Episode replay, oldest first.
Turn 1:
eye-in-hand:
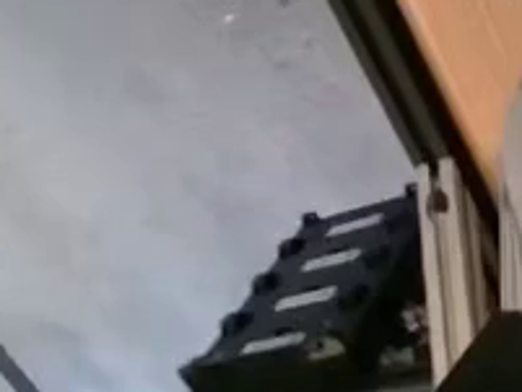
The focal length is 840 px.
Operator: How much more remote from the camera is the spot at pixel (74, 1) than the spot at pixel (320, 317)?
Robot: approx. 102 cm
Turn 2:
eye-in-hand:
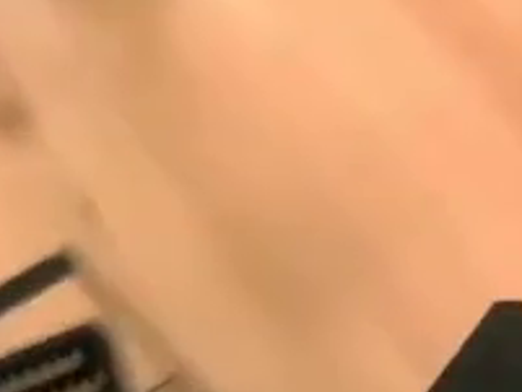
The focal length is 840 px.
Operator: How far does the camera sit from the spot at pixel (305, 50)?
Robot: approx. 57 cm
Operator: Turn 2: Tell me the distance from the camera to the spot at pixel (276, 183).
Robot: approx. 52 cm
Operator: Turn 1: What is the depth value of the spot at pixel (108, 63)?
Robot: approx. 157 cm
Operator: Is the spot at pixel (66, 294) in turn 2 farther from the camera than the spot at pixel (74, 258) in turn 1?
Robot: no
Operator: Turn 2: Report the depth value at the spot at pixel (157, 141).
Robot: approx. 55 cm
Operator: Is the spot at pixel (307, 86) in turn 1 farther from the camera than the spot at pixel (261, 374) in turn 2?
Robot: yes
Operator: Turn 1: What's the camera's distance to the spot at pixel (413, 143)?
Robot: approx. 37 cm
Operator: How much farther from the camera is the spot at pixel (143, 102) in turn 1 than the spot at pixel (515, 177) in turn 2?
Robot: 110 cm
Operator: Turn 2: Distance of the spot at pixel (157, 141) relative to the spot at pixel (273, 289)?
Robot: approx. 13 cm
